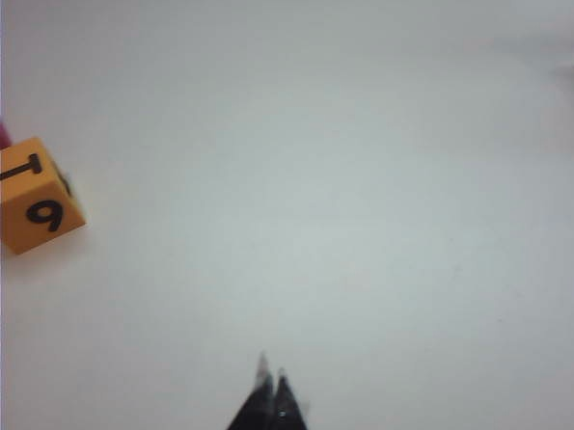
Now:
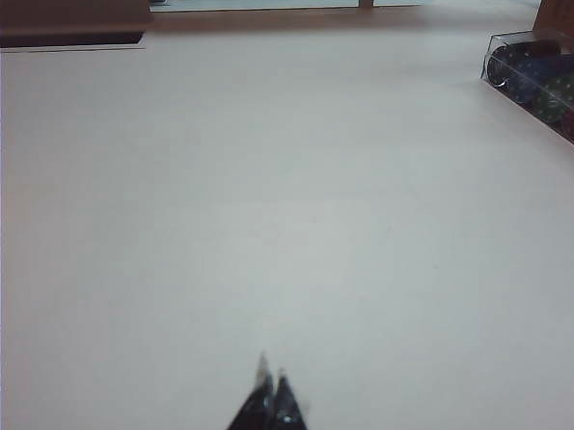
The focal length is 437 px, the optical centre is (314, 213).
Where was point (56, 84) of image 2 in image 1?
[126, 42]
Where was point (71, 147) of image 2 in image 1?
[150, 131]
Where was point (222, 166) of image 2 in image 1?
[296, 169]
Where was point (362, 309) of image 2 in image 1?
[427, 361]
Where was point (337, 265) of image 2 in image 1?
[406, 306]
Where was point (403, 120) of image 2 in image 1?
[486, 121]
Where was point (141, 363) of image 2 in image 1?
[230, 394]
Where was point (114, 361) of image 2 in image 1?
[207, 388]
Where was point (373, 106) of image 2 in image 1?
[455, 98]
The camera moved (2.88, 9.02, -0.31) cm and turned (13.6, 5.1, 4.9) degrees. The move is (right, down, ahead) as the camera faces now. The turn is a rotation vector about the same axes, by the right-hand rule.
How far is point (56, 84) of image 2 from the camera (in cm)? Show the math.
In image 1: (126, 42)
Lens distortion: small
With the camera's turn undone = (126, 42) rotated by (-13.6, -5.1, -4.9) degrees = (81, 166)
Parallax in y = 166 - 84 = 82 px
Pixels from centre = 166 - 213 = -47 px
Depth = (focal length × move down - pixels from centre × move ahead) / parallax = (437 × 9.02 - (-47) × (-0.31)) / 82 = (3941.74 - 14.57) / 82 = 3927.17 / 82 = 47.9 cm
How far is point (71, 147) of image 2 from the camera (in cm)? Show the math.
In image 1: (150, 131)
Lens distortion: small
With the camera's turn undone = (150, 131) rotated by (-13.6, -5.1, -4.9) degrees = (104, 251)
Parallax in y = 251 - 147 = 104 px
Pixels from centre = 251 - 213 = 38 px
Depth = (focal length × move down - pixels from centre × move ahead) / parallax = (437 × 9.02 - 38 × (-0.31)) / 104 = (3941.74 - (-11.78)) / 104 = 3953.52 / 104 = 38.0 cm
